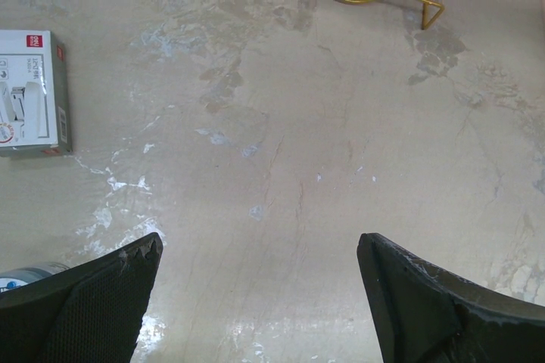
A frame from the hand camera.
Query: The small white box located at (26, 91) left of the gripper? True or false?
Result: True.
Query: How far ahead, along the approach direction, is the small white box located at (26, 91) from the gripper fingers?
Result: Something like 17.4 centimetres.
